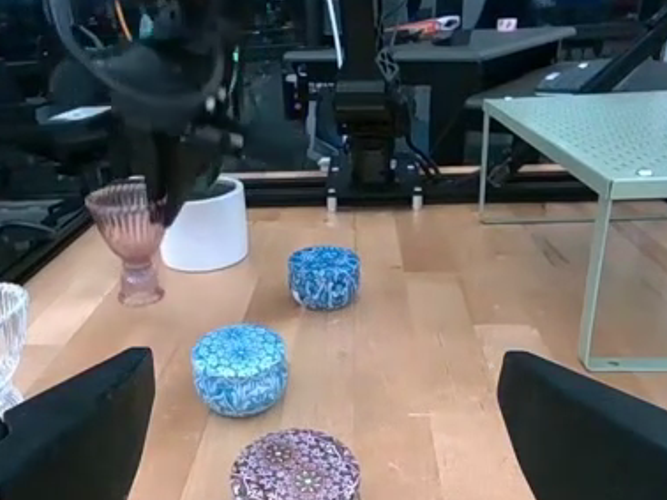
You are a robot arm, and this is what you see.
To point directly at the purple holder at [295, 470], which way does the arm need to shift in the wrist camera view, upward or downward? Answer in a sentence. Move the hand down.
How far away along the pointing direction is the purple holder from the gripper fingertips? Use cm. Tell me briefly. About 13.0 cm, forward only.
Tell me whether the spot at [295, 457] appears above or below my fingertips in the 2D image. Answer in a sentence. The spot at [295, 457] appears below the fingertips in the 2D image.
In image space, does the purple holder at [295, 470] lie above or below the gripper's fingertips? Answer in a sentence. The purple holder at [295, 470] appears below the gripper's fingertips in the picture.
